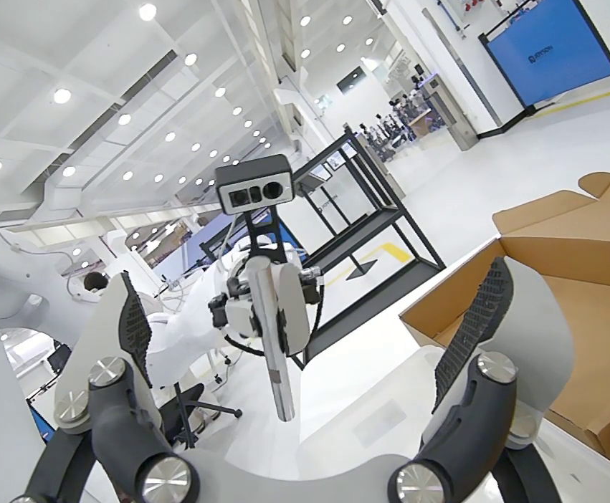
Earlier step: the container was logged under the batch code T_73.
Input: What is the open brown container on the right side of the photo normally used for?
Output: It is a cardboard box, normally used for packing, storing or shipping goods.
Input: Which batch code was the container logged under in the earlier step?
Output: The container was logged under batch code T_73.
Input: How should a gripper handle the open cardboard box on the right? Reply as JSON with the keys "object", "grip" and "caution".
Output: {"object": "open cardboard box", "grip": "hold a side wall gently but firmly", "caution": "avoid crushing the cardboard or pulling on the loose flaps"}
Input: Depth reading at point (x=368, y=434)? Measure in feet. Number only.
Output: 1.3
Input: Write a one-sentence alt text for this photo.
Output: A tilted view past two grey gripper fingers shows a robot arm with a camera, a black metal rack and an open cardboard box in a bright white industrial hall.
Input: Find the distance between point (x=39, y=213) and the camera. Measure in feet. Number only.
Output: 15.7
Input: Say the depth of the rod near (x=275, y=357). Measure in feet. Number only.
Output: 0.8
